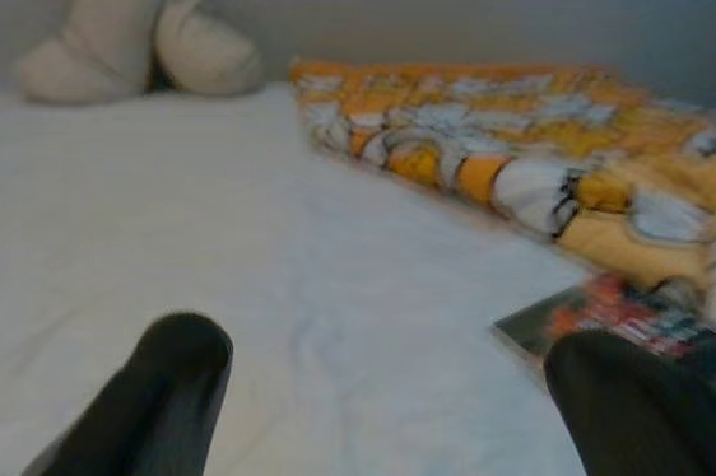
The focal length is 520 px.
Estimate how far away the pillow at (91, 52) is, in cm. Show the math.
Real size ≈ 22.0 cm
Endpoints: (32, 52), (150, 52)
Size in the image = 150 - 32 = 118 px
Distance = focal length * real size / size in the image = 520 * 22.0 / 118 = 96.9 cm
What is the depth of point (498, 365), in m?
0.39
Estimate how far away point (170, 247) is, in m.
0.55
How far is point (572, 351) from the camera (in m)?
0.10
